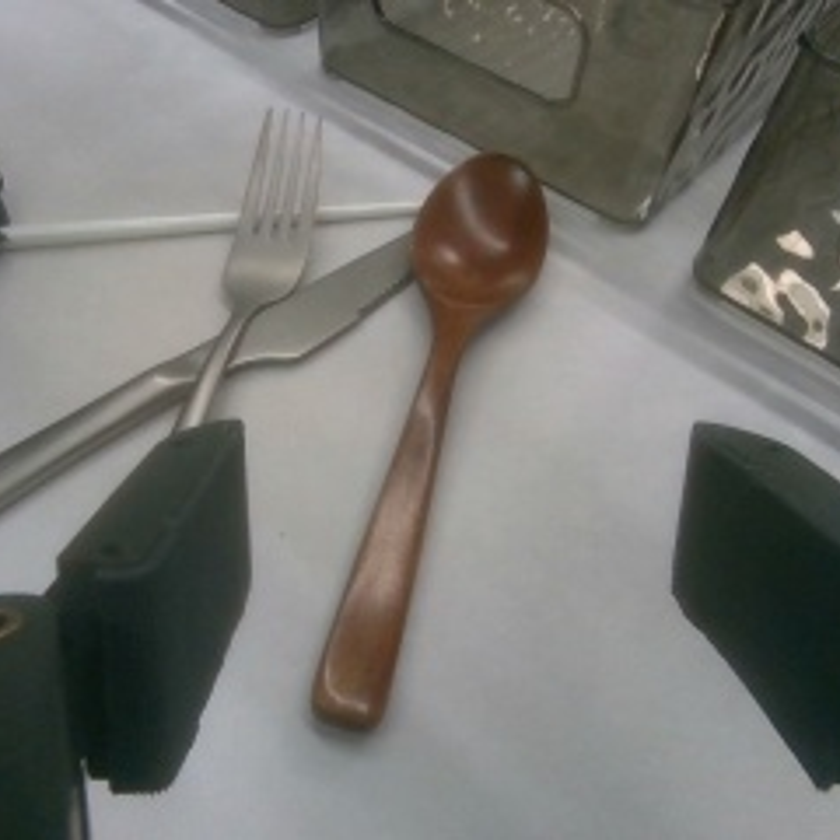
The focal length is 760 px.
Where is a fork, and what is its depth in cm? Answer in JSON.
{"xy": [278, 204], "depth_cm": 25.1}
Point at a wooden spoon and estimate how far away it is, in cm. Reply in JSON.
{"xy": [481, 239], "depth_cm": 22.4}
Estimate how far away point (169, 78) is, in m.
0.30
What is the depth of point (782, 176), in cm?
19.9
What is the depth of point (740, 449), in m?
0.09
